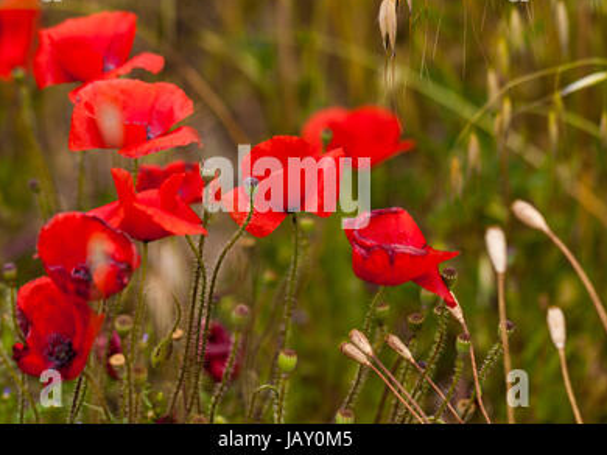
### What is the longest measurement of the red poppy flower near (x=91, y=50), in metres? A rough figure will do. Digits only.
0.07

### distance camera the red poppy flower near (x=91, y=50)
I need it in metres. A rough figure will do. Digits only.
0.67

